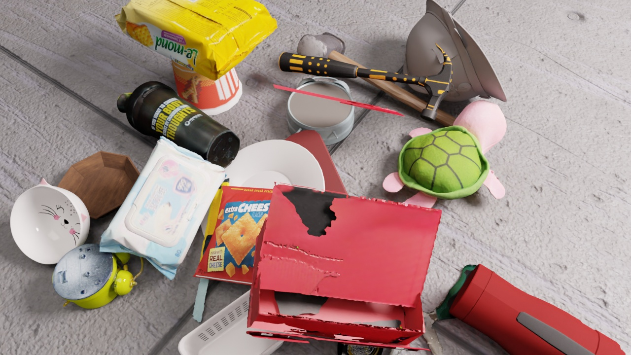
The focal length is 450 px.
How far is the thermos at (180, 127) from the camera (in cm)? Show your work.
Opposite edges: (123, 93), (230, 163)
True size across the line of sight ≈ 21.4 cm
Apparent size = √((230 − 123)² + (163 − 93)²) = 128 px
Distance from the camera = focal length × true size / apparent size = 450 × 21.4 / 128 = 75.2 cm
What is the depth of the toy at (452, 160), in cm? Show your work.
Opposite edges: (382, 186), (503, 186)
True size across the line of sight ≈ 19.4 cm
Apparent size = 503 − 382 = 121 px
Distance from the camera = focal length × true size / apparent size = 450 × 19.4 / 121 = 72.1 cm
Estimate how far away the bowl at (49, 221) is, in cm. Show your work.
Opposite edges: (16, 245), (80, 199)
True size across the line of sight ≈ 11.7 cm
Apparent size = √((80 − 16)² + (245 − 199)²) = 79 px
Distance from the camera = focal length × true size / apparent size = 450 × 11.7 / 79 = 66.6 cm
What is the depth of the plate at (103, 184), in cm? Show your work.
Opposite edges: (127, 156), (83, 202)
True size across the line of sight ≈ 10.6 cm
Apparent size = √((127 − 83)² + (202 − 156)²) = 64 px
Distance from the camera = focal length × true size / apparent size = 450 × 10.6 / 64 = 74.5 cm
